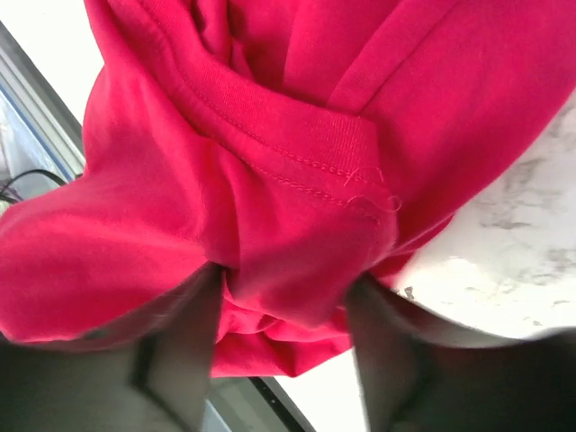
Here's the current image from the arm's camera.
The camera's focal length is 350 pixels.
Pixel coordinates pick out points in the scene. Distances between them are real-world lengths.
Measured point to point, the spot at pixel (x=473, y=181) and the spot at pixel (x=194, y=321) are 3.7 inches apart.
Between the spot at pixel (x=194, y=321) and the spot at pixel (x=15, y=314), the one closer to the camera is the spot at pixel (x=194, y=321).
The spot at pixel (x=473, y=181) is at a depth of 4.3 inches.
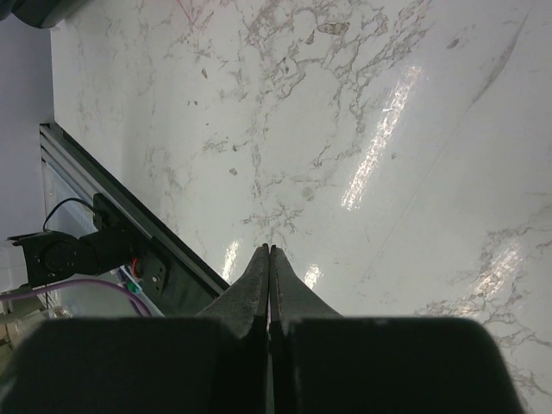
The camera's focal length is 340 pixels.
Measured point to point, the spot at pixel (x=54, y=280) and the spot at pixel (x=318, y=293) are 13.1 inches apart.
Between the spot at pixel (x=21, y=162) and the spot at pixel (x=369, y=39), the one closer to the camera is the spot at pixel (x=369, y=39).
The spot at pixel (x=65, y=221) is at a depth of 27.0 inches.
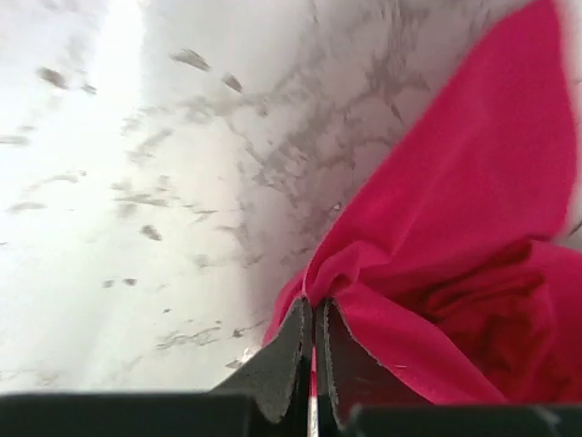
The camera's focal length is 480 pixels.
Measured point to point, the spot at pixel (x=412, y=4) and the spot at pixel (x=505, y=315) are 7.1 inches apart.
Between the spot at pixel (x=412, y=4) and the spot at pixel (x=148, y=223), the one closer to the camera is the spot at pixel (x=412, y=4).
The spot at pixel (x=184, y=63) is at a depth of 8.9 inches.
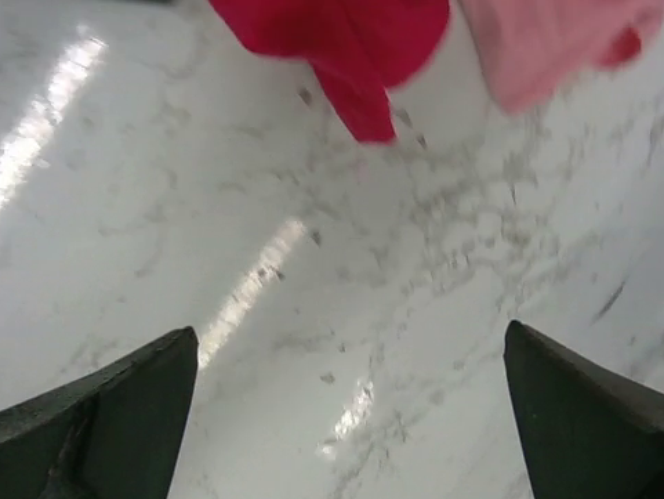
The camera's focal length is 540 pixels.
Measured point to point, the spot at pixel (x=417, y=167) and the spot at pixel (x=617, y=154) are 6.3 inches apart.
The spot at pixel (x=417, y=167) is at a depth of 13.7 inches.
